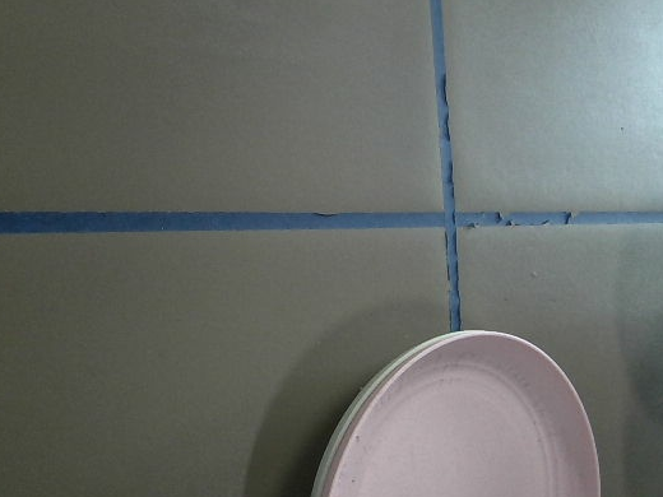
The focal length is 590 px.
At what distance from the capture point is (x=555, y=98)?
468 millimetres

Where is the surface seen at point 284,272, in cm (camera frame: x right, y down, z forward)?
(-2.6, 1.3, 33.5)

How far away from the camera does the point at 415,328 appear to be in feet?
1.252

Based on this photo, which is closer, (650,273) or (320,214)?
(320,214)

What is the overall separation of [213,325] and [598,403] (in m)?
0.331

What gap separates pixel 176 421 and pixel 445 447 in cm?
17.0

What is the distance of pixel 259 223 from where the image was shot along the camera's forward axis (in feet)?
1.077

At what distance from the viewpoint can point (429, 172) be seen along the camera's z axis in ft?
1.298

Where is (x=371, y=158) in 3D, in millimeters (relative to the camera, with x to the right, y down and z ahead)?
(25, -56, 371)

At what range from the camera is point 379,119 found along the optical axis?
37.6 cm

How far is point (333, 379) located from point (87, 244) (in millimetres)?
157

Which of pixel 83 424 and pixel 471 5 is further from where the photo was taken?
pixel 471 5

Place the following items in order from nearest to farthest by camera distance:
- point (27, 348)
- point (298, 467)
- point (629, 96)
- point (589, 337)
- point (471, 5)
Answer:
1. point (27, 348)
2. point (298, 467)
3. point (471, 5)
4. point (589, 337)
5. point (629, 96)

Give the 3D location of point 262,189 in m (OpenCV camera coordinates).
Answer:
(-0.039, -0.033, 0.330)

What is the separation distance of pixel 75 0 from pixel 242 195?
0.125 meters

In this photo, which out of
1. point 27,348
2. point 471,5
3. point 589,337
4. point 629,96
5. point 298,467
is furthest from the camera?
point 629,96

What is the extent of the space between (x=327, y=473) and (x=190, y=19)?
25.0 centimetres

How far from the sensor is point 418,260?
0.387 metres

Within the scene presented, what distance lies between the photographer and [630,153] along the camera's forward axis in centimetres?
51.7

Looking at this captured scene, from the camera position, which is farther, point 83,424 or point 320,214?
point 320,214

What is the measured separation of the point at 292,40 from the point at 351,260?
5.27 inches

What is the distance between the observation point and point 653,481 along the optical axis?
509mm

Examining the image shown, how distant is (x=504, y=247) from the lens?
0.429 meters
